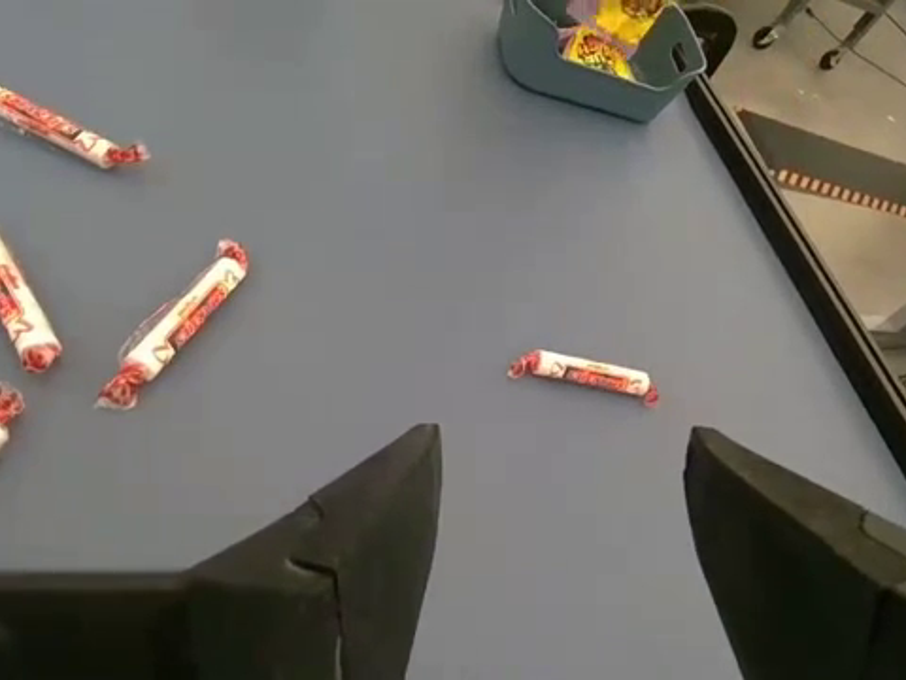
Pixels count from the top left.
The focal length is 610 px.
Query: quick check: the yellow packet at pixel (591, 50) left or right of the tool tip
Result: Right, judging by the image.
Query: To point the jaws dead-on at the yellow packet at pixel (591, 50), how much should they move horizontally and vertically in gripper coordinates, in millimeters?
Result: Move the gripper 52 millimeters to the right and 102 millimeters up.
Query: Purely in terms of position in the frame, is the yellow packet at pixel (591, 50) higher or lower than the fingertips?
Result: The yellow packet at pixel (591, 50) is higher in the frame.
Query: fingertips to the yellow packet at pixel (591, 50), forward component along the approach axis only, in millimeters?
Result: Roughly 426 millimeters.
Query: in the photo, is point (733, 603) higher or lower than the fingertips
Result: In the photo, point (733, 603) appears lower than the fingertips.
